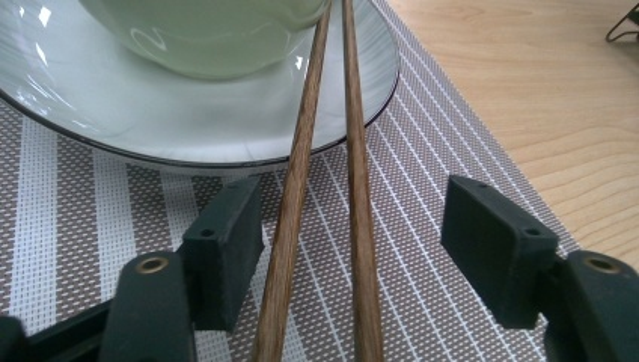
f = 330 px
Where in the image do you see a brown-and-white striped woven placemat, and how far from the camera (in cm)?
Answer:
(68, 227), 11.1 cm
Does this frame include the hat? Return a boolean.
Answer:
false
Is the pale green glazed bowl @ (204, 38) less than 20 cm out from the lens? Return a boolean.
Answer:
true
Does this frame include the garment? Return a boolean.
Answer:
false
